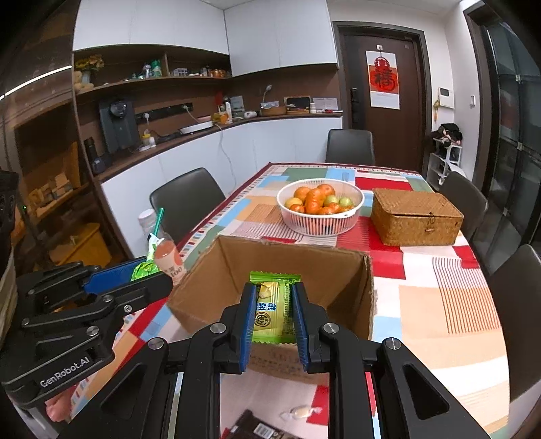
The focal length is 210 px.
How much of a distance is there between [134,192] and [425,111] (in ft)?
8.402

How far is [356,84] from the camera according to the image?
1.674 meters

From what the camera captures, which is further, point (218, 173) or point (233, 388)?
point (218, 173)

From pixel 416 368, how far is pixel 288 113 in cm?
212.9

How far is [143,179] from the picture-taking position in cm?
91.9

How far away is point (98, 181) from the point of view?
68.2 cm

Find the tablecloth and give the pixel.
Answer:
(449, 304)

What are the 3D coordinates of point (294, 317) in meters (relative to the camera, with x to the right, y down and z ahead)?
(0.011, 0.042, 0.098)

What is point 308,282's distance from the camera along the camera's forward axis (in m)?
0.320

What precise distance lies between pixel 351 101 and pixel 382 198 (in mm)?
1937

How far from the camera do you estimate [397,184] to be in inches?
31.48

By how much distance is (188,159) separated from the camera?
47.71 inches

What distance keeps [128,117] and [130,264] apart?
4.821ft

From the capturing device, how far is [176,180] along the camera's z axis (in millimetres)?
870

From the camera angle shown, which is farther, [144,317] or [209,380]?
[144,317]

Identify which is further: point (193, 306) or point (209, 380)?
point (193, 306)

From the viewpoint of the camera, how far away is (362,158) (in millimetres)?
1448

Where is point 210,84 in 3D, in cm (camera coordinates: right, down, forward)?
(-67.6, -158.1, 173.5)
